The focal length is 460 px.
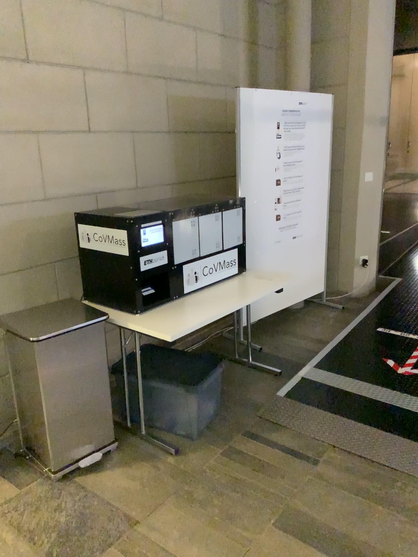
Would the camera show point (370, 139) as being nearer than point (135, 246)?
No

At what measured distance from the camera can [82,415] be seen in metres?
2.36

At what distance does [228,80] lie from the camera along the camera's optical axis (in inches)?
164

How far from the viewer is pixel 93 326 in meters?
2.28

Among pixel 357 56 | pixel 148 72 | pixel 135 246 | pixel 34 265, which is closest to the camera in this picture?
pixel 135 246

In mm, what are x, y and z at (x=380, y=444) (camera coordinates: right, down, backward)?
(903, 896, -2420)

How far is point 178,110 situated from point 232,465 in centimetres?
267

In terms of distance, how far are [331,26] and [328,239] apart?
194 centimetres

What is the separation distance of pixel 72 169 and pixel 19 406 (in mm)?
1477

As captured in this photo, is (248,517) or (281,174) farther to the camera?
(281,174)

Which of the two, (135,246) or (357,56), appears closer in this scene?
(135,246)

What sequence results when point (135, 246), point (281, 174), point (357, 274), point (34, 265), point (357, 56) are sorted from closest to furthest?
point (135, 246) → point (34, 265) → point (281, 174) → point (357, 56) → point (357, 274)

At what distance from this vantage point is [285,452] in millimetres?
2398

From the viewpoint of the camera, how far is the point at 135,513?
203 cm

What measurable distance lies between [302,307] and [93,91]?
264cm

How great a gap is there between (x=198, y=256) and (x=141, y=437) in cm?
108

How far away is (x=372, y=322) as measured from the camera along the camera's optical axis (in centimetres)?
388

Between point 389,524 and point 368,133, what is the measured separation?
342 centimetres

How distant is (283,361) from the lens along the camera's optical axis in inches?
134

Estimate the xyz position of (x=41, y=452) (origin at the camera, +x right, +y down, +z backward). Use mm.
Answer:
(-867, 938, -2412)

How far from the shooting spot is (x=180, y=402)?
2.53 m

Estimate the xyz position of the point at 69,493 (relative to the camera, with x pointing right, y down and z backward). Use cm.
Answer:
(-64, 103, -216)

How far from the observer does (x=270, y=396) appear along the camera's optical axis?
2.93 metres
